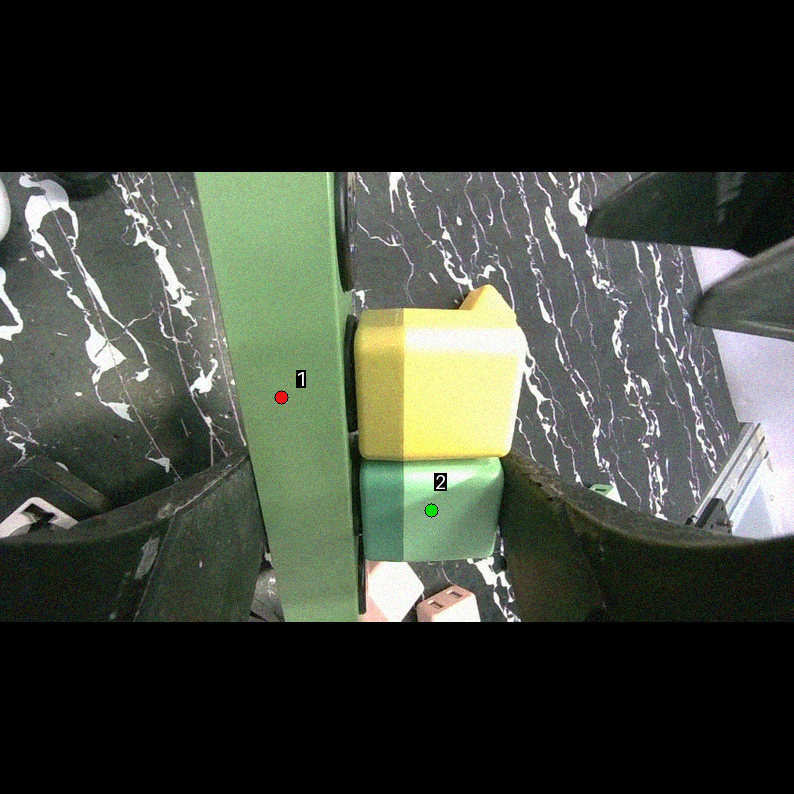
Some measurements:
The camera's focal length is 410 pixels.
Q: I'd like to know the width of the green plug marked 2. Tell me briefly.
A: Just about 4.1 centimeters.
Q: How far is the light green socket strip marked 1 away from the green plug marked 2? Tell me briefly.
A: 5.5 centimeters
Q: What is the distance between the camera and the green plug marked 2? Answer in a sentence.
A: Its depth is about 12.0 centimeters.
